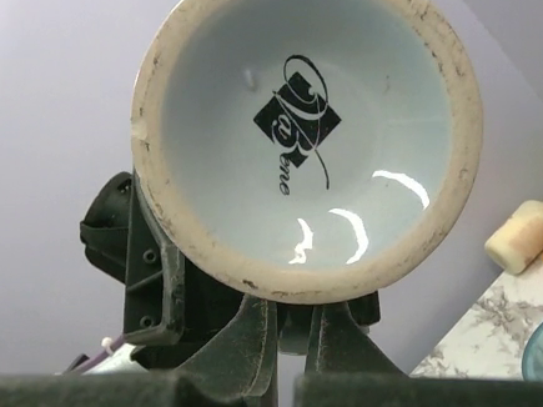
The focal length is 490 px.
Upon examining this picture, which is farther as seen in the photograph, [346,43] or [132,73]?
[132,73]

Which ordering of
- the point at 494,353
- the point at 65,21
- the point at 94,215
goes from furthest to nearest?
the point at 65,21 → the point at 494,353 → the point at 94,215

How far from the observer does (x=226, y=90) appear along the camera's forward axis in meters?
0.10

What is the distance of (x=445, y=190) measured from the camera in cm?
8.9

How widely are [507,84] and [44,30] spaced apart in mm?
772

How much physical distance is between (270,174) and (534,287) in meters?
0.80

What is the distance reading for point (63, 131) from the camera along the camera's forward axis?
2.549 ft

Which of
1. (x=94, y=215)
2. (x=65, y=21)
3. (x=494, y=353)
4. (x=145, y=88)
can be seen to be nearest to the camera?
(x=145, y=88)

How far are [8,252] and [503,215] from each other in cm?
84.2

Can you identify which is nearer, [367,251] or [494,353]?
[367,251]

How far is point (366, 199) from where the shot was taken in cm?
9.8

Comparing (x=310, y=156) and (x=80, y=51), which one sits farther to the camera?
(x=80, y=51)

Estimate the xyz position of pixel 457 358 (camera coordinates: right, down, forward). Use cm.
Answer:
(30.8, 25.8, 77.6)

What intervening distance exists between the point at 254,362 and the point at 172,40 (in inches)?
2.30

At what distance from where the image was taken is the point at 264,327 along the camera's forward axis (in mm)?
99

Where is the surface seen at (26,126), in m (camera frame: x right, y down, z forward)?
(-0.362, -0.113, 0.770)

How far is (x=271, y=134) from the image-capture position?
0.10 meters

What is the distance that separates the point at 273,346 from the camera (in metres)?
0.09

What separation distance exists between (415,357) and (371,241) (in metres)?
0.86

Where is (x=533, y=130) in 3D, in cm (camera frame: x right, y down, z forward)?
(49.3, -13.9, 88.0)

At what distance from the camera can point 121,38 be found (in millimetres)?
779

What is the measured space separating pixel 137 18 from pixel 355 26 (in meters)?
0.76

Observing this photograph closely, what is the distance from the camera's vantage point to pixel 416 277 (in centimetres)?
86.4
